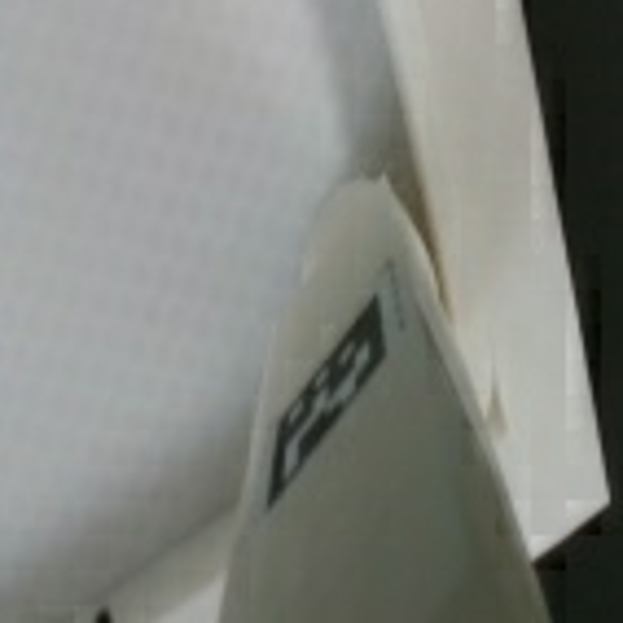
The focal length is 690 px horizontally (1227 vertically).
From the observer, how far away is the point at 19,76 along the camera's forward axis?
0.610 feet

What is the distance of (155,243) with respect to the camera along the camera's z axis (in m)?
0.19

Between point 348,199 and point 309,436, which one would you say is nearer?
point 309,436

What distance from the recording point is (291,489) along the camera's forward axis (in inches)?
4.02

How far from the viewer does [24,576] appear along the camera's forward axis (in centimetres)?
20.2

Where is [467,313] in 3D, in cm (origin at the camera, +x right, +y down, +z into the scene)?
(3.7, 0.0, 16.3)

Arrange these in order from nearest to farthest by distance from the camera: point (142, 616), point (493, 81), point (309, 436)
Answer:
point (309, 436), point (493, 81), point (142, 616)

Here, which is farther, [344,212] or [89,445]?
[89,445]

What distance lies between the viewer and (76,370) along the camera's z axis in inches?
7.69

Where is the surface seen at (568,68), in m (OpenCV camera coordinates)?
(0.069, -0.037, 0.182)

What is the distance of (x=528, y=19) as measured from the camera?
18.1 cm

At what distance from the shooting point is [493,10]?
0.15 meters

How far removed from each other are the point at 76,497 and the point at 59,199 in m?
0.05

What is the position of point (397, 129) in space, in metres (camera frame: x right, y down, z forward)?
(0.023, -0.028, 0.185)

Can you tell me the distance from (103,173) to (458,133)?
9.4 centimetres

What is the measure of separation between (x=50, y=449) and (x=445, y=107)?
0.12 meters

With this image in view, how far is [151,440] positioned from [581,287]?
0.12 m

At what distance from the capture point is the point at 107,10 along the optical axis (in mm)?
184

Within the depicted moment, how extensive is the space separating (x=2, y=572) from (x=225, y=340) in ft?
0.24

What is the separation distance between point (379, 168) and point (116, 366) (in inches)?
3.08

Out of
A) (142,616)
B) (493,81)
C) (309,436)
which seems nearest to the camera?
(309,436)

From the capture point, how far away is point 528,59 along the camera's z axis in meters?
0.16

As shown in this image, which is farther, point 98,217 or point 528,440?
point 98,217
